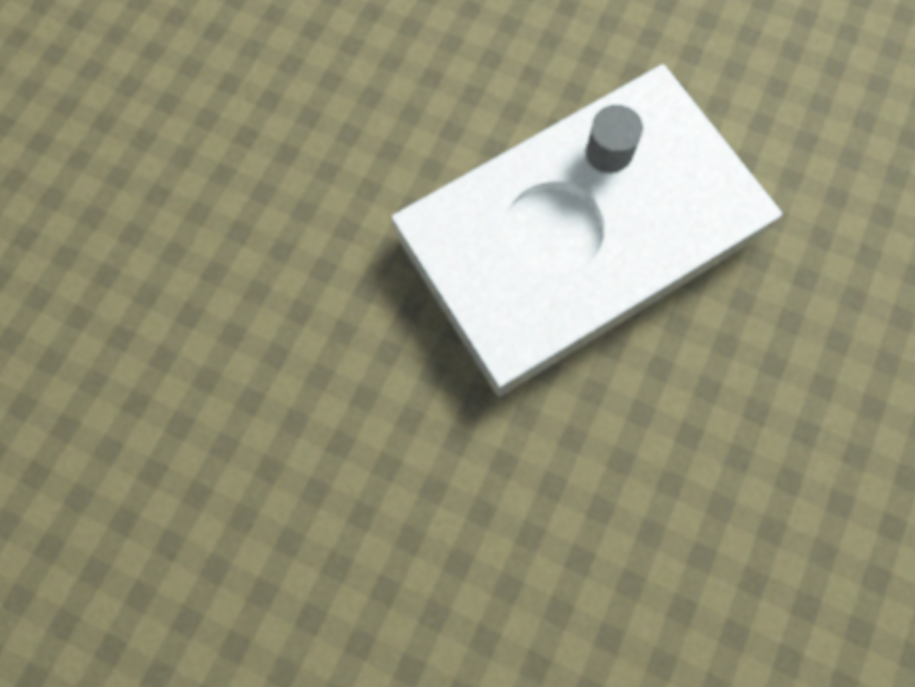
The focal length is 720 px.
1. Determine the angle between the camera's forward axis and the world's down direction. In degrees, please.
Roughly 15 deg.
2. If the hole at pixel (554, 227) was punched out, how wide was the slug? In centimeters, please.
Roughly 3 centimeters.
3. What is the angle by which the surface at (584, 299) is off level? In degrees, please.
Roughly 0 deg.
